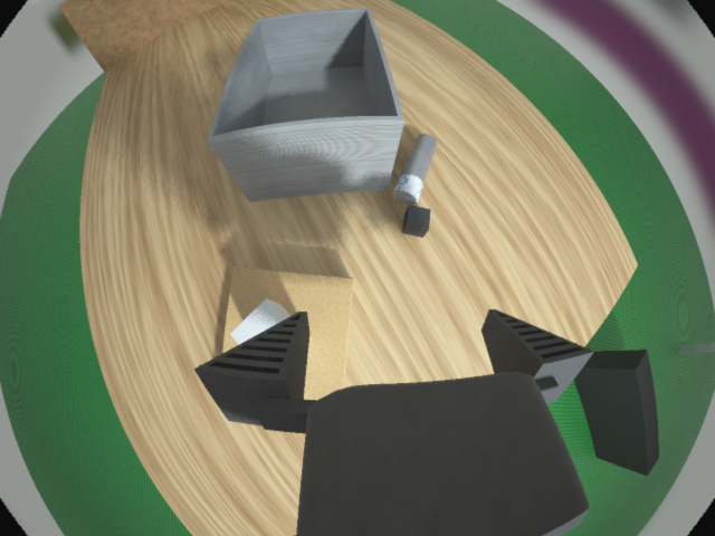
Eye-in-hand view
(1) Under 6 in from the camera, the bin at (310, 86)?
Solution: No.
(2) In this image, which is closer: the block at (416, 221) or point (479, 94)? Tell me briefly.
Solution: The block at (416, 221).
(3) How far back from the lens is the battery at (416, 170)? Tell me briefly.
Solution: Looks like 8.0 in.
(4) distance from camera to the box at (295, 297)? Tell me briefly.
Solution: I'd estimate 7.0 in.
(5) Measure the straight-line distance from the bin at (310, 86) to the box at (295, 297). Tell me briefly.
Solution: About 9.5 in apart.
